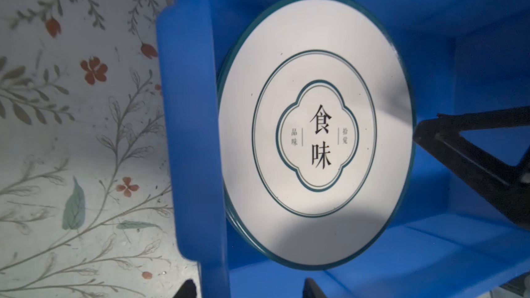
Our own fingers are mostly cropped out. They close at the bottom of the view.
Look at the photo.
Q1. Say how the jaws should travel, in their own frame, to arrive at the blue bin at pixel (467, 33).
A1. 26.5 cm to the right, then 11.3 cm up, then 22.6 cm forward

